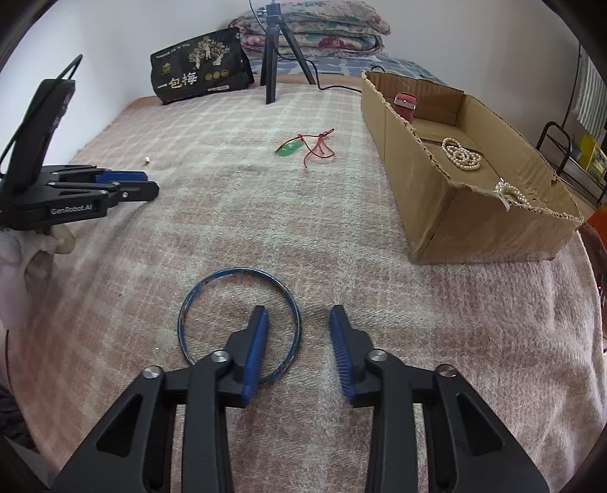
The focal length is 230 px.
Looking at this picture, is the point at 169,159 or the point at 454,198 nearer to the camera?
the point at 454,198

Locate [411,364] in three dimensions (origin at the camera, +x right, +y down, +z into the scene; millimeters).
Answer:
(57, 56, 98)

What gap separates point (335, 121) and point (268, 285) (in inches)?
8.86

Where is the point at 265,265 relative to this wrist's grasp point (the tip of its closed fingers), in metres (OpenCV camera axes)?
(-0.021, -0.029, 0.007)

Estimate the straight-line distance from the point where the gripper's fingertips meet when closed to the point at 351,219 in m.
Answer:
0.07

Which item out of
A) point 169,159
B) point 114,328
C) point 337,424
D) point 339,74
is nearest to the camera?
point 337,424

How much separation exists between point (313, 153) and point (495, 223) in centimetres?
16.3

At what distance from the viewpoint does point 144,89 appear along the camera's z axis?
0.48 metres

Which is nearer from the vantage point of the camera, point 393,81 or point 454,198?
point 454,198

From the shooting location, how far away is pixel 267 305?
0.402ft

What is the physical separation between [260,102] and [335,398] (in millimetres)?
387

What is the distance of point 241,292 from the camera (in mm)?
128

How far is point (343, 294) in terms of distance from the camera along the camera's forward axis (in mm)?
124

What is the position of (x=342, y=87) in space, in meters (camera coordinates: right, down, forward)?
(0.079, -0.303, 0.345)

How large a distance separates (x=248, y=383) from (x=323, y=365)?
46mm

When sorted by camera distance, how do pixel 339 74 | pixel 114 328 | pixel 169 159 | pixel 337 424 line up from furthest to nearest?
1. pixel 339 74
2. pixel 169 159
3. pixel 114 328
4. pixel 337 424

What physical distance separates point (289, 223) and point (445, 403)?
0.13 metres

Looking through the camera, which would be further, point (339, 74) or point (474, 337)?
point (339, 74)

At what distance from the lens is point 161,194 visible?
0.19 m

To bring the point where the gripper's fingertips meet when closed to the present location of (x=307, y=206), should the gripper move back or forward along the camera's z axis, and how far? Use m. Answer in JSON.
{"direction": "forward", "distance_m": 0.034}

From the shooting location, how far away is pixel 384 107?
14.6 centimetres

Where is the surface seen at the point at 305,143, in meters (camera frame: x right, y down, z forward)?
(0.007, -0.109, 0.217)

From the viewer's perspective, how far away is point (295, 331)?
112mm

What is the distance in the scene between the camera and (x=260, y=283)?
0.428 ft

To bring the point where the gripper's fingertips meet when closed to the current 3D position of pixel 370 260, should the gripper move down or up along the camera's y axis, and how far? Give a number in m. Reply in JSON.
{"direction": "up", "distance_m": 0.031}

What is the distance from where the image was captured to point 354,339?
8.8 centimetres

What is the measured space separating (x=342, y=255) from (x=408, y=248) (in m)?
0.04
